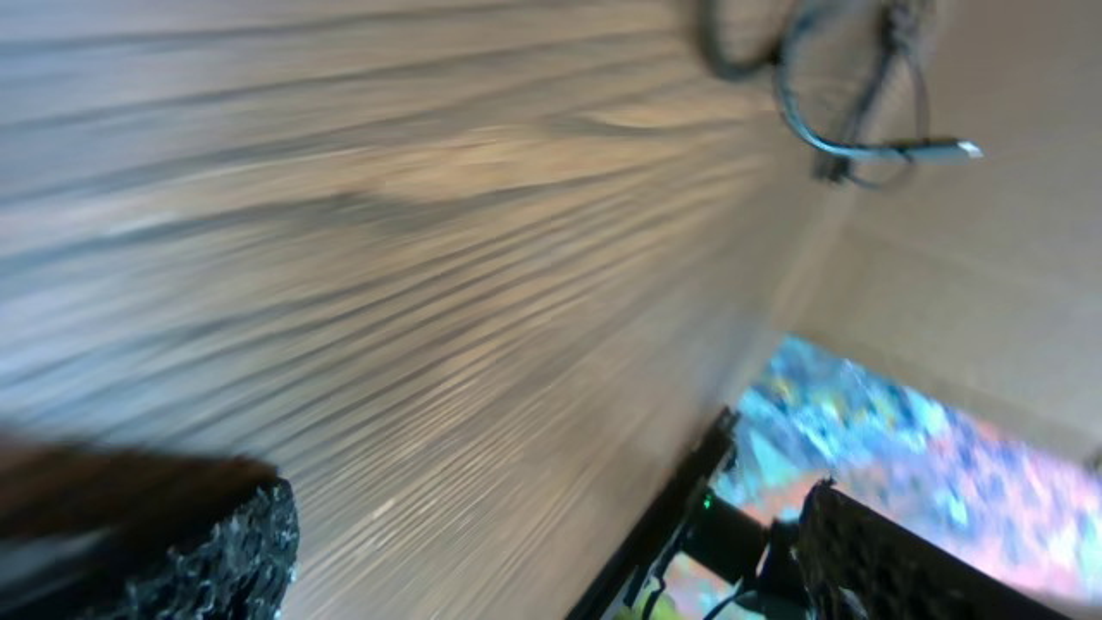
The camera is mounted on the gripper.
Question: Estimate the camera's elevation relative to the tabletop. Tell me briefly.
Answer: The camera is 65 mm above the tabletop.

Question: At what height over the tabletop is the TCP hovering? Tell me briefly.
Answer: To bring its tips level with the tabletop, the hand must descend 39 mm.

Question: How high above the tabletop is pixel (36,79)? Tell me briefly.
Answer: Pixel (36,79) is 0 mm above the tabletop.

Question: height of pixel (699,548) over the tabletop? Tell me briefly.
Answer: Relative to the tabletop, the height of pixel (699,548) is 50 mm.

